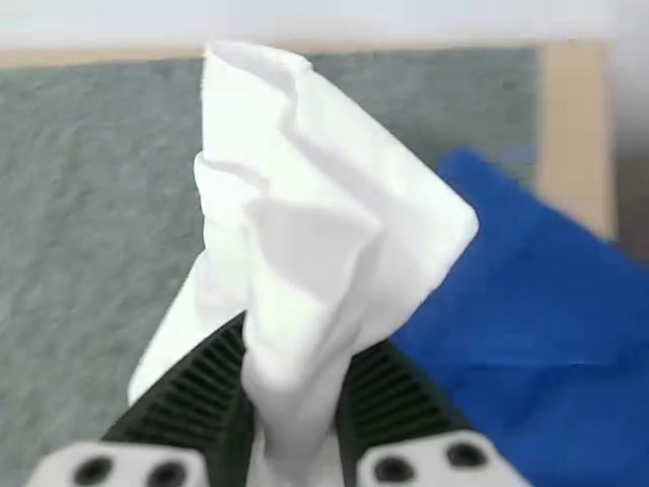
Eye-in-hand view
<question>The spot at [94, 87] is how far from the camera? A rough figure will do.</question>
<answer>13 in</answer>
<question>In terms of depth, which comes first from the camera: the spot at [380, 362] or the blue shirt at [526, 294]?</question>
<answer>the spot at [380, 362]</answer>
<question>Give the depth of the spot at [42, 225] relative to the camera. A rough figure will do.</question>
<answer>13 in</answer>
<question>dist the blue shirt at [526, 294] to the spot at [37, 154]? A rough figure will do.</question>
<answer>14 in</answer>
